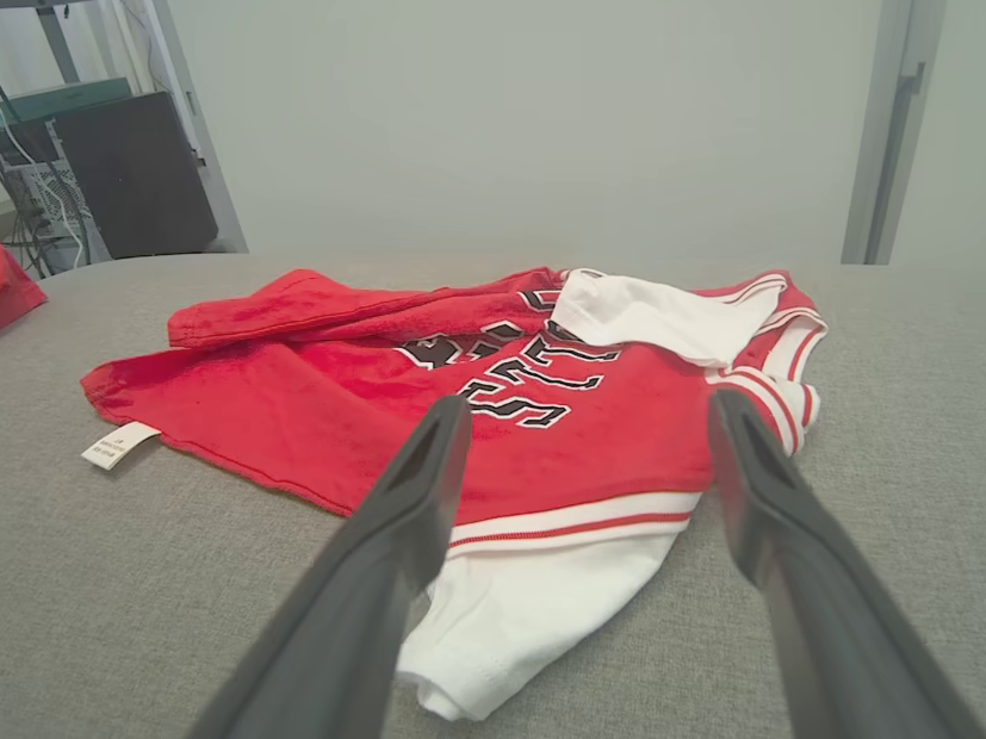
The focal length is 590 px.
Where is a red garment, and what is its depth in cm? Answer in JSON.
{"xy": [302, 377], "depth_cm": 34.7}
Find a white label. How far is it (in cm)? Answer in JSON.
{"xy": [106, 451], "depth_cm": 31.2}
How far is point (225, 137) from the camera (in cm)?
92.3
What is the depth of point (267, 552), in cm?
26.1
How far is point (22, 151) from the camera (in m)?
1.34
